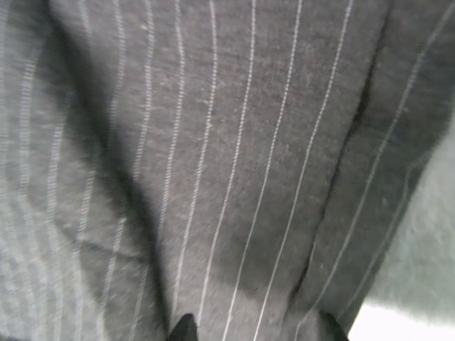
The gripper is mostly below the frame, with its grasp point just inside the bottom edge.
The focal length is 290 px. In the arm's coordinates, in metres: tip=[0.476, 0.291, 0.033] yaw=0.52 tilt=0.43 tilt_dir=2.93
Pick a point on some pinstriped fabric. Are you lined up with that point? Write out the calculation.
Pinstriped fabric: pixel (164, 91)
Spot straight below the gripper: (259, 305)
Error right in the image ≈ -0.030 m
Error up in the image ≈ 0.071 m
Image right, in the arm's axes = (cos(yaw), sin(yaw)) = (cos(0.52), sin(0.52)) = (0.868, 0.497)
Image up, in the arm's axes = (-sin(yaw), cos(yaw)) = (-0.497, 0.868)
Move = error right × image right + error up × image up = -0.030 × (0.868, 0.497) + 0.071 × (-0.497, 0.868) = (-0.061, 0.047) m
Goal = tip + move = (0.476, 0.291) + (-0.061, 0.047) = (0.415, 0.338) m
Distance to move = √((-0.061)² + 0.047²) = 0.077 m
Lined up (within 0.02 m)? 0.077 ≥ 0.02, so no
